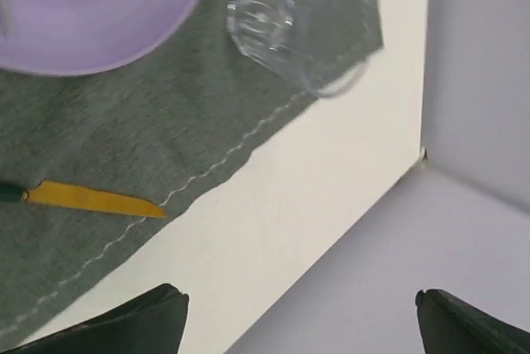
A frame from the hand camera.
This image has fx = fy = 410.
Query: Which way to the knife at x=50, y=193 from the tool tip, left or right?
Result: Left.
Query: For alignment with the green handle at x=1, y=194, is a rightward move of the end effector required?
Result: No.
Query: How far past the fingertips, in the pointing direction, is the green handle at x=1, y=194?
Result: 10.5 cm.
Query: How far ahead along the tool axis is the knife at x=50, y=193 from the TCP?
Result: 12.3 cm.
